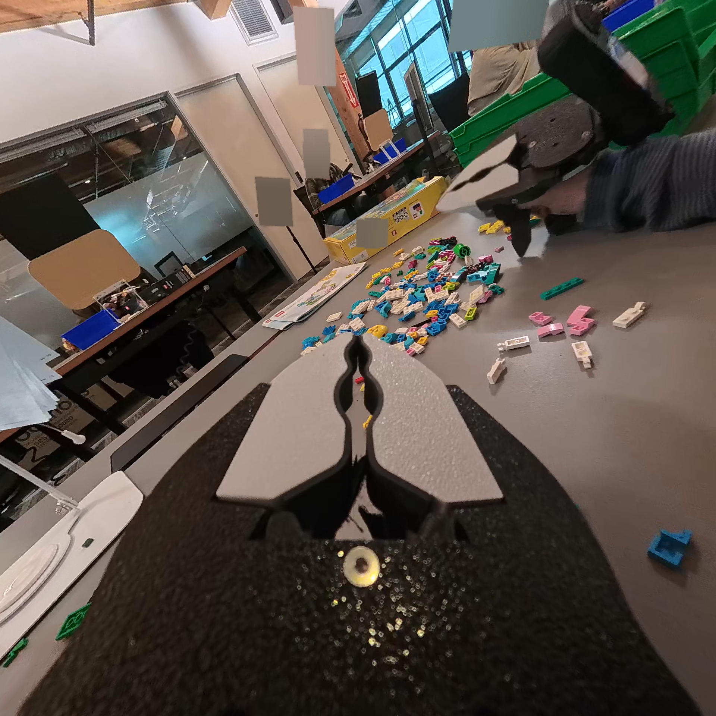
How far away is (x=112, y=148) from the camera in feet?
10.066

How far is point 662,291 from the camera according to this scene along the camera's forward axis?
207 mm

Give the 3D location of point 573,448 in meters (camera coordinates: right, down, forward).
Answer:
(0.113, 0.047, 0.157)

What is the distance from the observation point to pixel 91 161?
9.750 ft

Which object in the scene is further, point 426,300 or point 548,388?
point 426,300

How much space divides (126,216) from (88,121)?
84.1 centimetres

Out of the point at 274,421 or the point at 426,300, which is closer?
the point at 274,421

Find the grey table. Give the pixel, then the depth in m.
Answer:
(581, 426), 0.164 m

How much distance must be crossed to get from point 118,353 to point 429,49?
5.953m

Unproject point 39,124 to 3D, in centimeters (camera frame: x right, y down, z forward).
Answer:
(-282.9, -207.3, 267.0)

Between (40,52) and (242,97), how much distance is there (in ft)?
6.105

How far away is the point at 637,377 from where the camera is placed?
169 millimetres

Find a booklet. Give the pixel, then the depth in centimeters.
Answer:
(314, 296), 61.3 centimeters

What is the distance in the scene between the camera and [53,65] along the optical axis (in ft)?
8.836

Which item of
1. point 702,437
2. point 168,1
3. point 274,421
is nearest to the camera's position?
point 274,421

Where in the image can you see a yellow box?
[387,228]

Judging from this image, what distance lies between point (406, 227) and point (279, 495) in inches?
26.63

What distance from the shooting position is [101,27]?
9.435 ft

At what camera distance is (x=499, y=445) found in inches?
2.98

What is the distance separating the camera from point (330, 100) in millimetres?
4591
